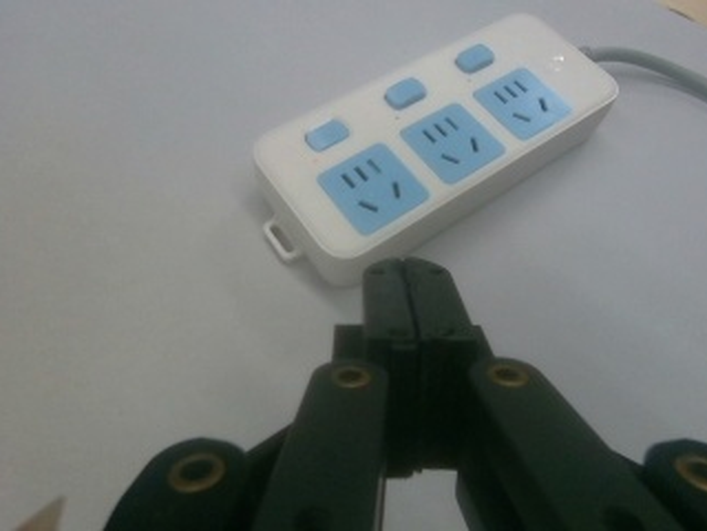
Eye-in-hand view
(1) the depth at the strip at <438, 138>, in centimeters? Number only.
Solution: 20.5
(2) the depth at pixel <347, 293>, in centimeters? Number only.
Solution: 20.5
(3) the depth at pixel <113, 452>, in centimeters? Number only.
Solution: 17.4
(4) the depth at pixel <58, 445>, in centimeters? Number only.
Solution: 17.4
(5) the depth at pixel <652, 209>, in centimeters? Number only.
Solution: 22.9
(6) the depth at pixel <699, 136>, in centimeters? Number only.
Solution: 25.0
